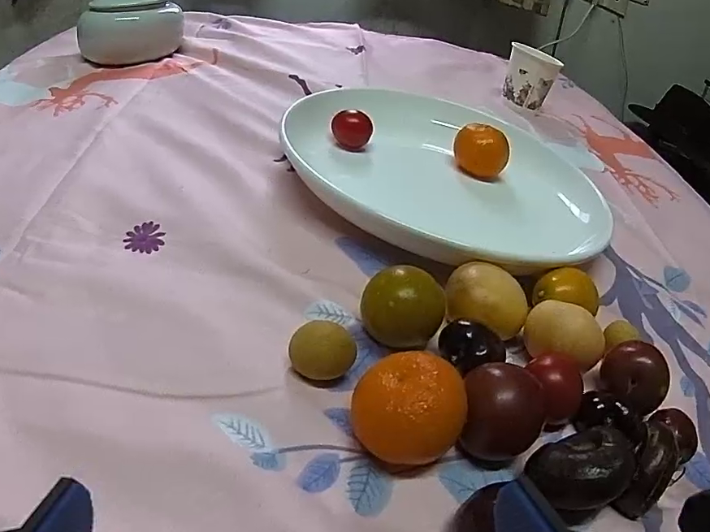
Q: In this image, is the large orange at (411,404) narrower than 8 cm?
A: Yes
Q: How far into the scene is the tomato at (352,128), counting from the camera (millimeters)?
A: Approximately 357 mm
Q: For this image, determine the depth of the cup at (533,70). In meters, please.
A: Approximately 0.498 m
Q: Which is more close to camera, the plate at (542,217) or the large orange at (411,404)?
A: The large orange
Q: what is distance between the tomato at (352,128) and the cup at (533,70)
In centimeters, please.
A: Approximately 33.2 cm
